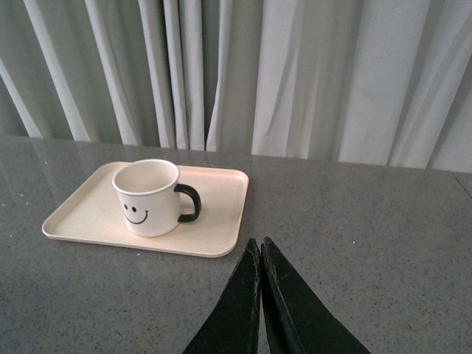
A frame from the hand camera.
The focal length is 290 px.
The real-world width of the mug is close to 4 in.
